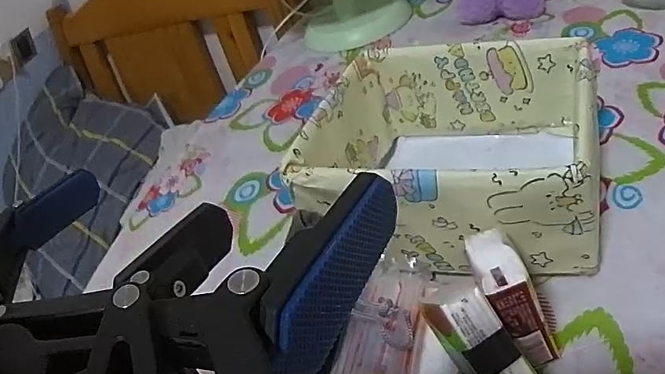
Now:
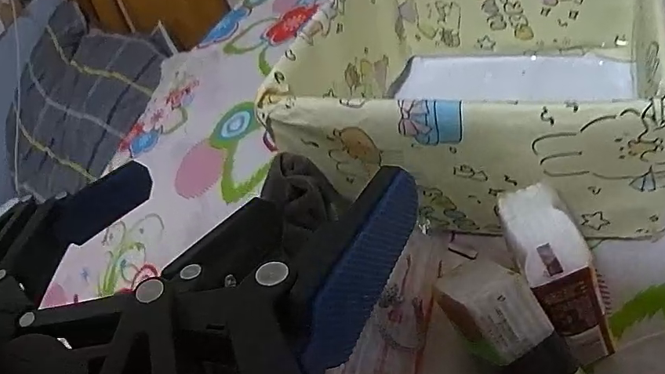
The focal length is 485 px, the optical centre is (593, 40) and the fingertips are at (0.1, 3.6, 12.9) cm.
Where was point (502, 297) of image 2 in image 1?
[465, 300]
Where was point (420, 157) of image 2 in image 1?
[408, 212]
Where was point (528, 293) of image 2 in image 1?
[484, 301]
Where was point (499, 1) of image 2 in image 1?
[466, 91]
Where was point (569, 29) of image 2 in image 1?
[524, 113]
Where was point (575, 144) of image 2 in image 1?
[517, 200]
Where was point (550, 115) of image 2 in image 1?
[498, 179]
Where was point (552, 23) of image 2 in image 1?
[509, 108]
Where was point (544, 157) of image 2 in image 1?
[496, 210]
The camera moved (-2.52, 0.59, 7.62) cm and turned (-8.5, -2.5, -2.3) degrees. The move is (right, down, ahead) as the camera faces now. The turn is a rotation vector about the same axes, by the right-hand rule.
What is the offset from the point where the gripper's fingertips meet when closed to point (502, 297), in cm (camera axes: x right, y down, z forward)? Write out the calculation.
In image 1: (465, 300)
Lens distortion: too large to triangulate
Estimated depth ≈ 13.4 cm
Right of the camera ≈ -2.8 cm
Down from the camera ≈ 8.0 cm
Offset = (right, down, depth) − fingertips = (-2.8, 8.0, 13.4) − (0.1, 3.6, 12.9) = (-2.9, 4.4, 0.5) cm
Would closing now pinch that exact spot? no
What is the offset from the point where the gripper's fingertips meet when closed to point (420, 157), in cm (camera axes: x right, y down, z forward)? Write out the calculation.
In image 1: (408, 212)
Lens distortion: too large to triangulate
Estimated depth ≈ 19.5 cm
Right of the camera ≈ -7.4 cm
Down from the camera ≈ 5.0 cm
Offset = (right, down, depth) − fingertips = (-7.4, 5.0, 19.5) − (0.1, 3.6, 12.9) = (-7.5, 1.4, 6.6) cm
Would closing now pinch that exact spot? no
